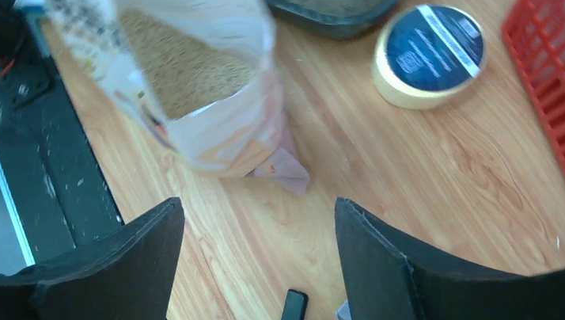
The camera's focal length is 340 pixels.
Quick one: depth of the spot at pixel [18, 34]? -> 0.437m
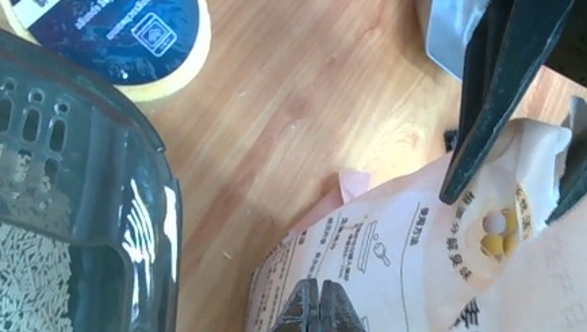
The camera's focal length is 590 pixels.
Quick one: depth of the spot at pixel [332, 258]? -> 0.279m
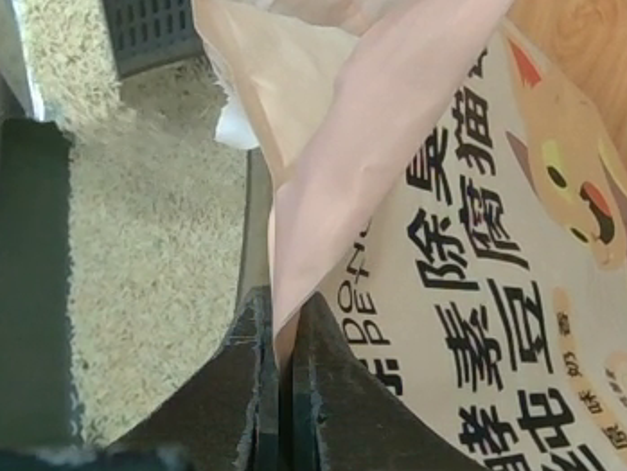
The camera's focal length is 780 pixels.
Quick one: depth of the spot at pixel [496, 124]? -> 0.239m
